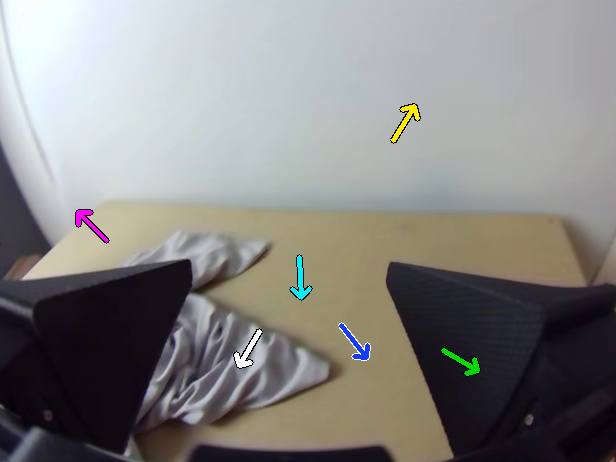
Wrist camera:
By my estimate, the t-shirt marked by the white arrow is 35.4 cm from the camera.
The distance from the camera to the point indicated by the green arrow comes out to 6.1 cm.
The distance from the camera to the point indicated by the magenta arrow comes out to 100.2 cm.
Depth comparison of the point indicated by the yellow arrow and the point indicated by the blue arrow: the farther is the point indicated by the yellow arrow.
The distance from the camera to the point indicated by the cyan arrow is 45.6 cm.
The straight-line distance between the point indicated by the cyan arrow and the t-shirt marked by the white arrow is 14.3 cm.
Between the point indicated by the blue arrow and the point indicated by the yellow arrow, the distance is 39.6 cm.
